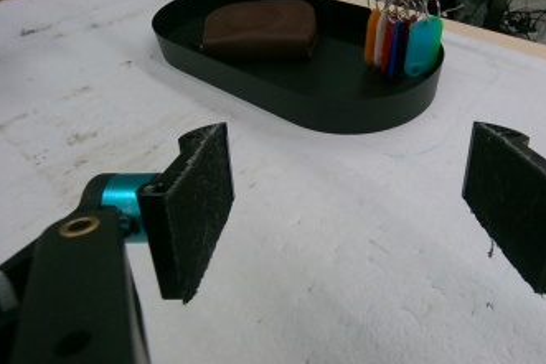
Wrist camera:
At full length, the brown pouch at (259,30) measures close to 10.5 centimeters.
